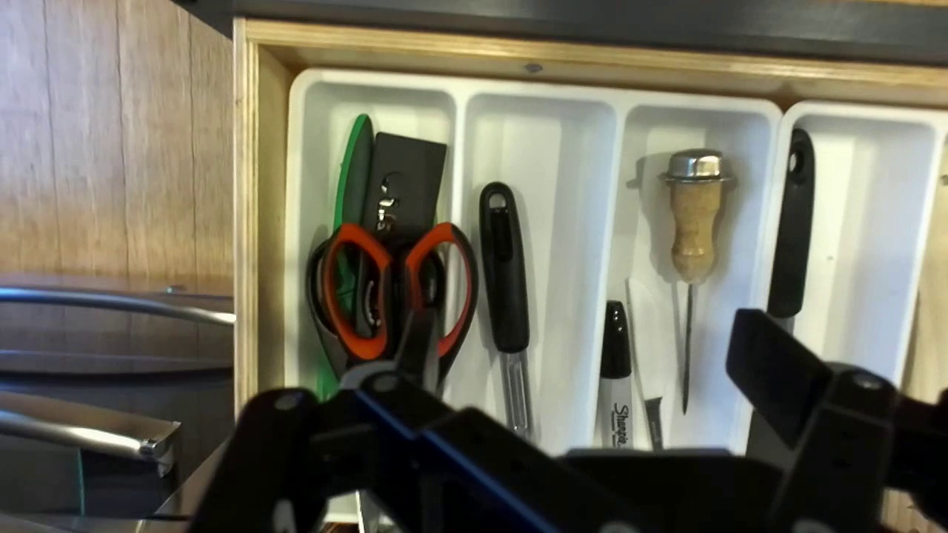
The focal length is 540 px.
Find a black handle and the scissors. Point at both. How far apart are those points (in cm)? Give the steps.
Black handle: pixel (501, 243), depth ≈ 34.8 cm
Scissors: pixel (400, 283), depth ≈ 31.4 cm
Offset in the image plane ≈ 6.5 cm
Depth offset = 34.8 - 31.4 = 3.4 cm
Distance = √(offset in the image plane² + depth offset²) = √(6.5² + 3.4²) = 7.3 cm
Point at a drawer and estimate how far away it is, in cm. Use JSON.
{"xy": [281, 49], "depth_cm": 29.7}
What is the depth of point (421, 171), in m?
0.34
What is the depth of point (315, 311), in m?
0.33
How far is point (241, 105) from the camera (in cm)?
27.0
